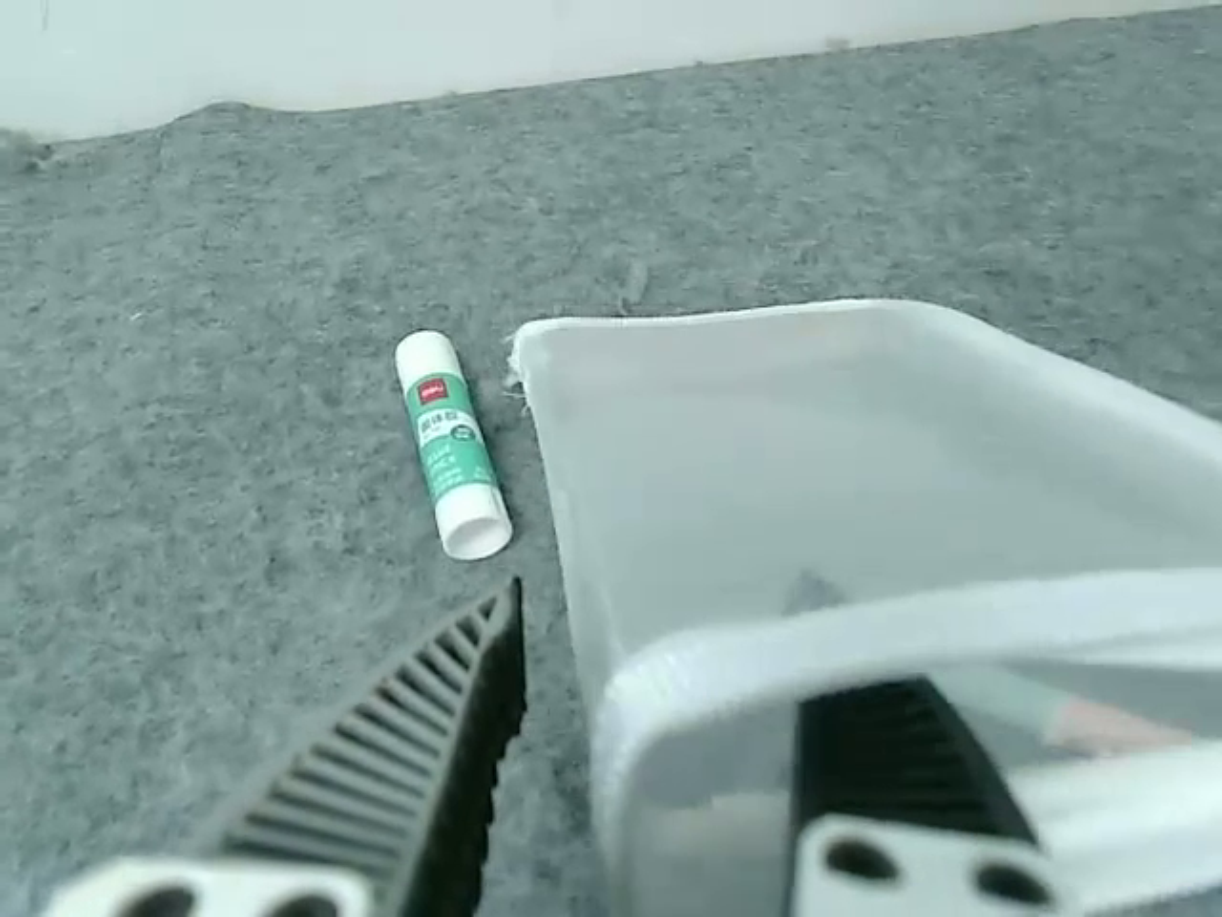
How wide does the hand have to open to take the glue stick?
22 millimetres
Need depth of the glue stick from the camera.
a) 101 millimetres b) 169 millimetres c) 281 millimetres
c) 281 millimetres
